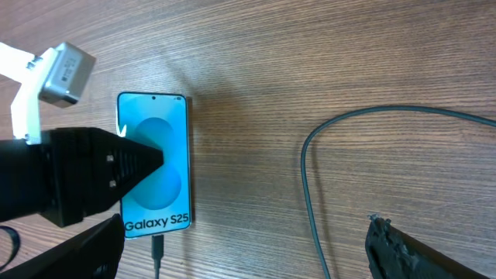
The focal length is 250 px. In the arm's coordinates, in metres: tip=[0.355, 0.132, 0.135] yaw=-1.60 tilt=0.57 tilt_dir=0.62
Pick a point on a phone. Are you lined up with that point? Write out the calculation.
Phone: at (152, 112)
Going straight down, the gripper lands at: (302, 180)
Error right in the image ~ -0.142 m
Error up in the image ~ 0.063 m
Image right, in the arm's axes = (cos(yaw), sin(yaw)) = (cos(-1.60), sin(-1.60)) = (-0.029, -1.000)
Image up, in the arm's axes = (-sin(yaw), cos(yaw)) = (1.000, -0.029)
Move = error right * image right + error up * image up = -0.142 * (-0.029, -1.000) + 0.063 * (1.000, -0.029) = (0.067, 0.140) m
Target = tip + move = (0.355, 0.132) + (0.067, 0.140) = (0.422, 0.272) m
Length of the move = sqrt(0.067**2 + 0.140**2) = 0.155 m
Lined up (within 0.02 m)? 0.155 >= 0.02, so no
